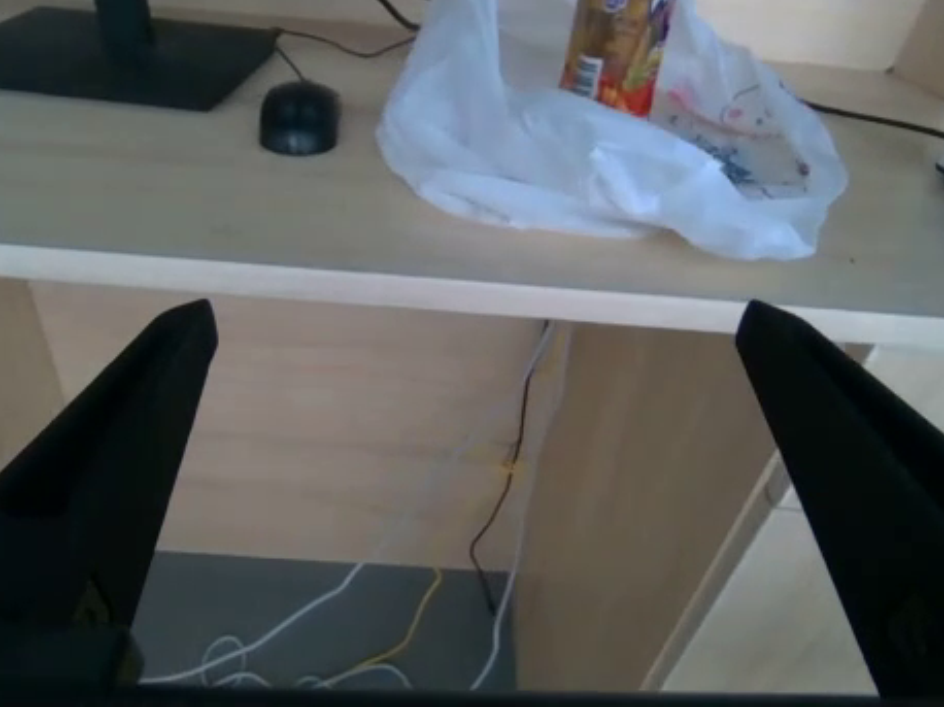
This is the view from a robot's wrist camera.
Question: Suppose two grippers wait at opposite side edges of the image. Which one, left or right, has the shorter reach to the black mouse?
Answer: Left

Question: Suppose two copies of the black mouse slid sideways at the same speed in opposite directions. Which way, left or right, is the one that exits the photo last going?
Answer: Right

